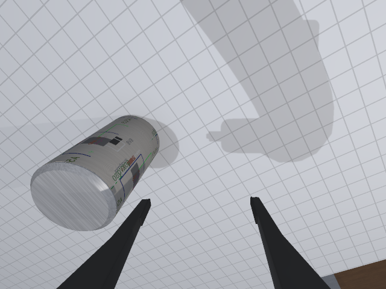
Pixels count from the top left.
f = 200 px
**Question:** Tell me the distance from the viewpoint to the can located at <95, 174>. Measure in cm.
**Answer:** The camera is separated from the can located at <95, 174> by 15.3 centimetres.

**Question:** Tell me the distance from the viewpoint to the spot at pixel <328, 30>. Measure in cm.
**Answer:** The camera is separated from the spot at pixel <328, 30> by 18.8 centimetres.

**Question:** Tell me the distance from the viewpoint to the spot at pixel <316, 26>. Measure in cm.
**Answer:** The camera is separated from the spot at pixel <316, 26> by 18.9 centimetres.

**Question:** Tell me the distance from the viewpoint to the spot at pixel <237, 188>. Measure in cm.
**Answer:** The camera is separated from the spot at pixel <237, 188> by 28.2 centimetres.

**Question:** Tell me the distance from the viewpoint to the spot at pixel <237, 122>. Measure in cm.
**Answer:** The camera is separated from the spot at pixel <237, 122> by 24.2 centimetres.

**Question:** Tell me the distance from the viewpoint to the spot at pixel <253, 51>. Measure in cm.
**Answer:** The camera is separated from the spot at pixel <253, 51> by 20.7 centimetres.

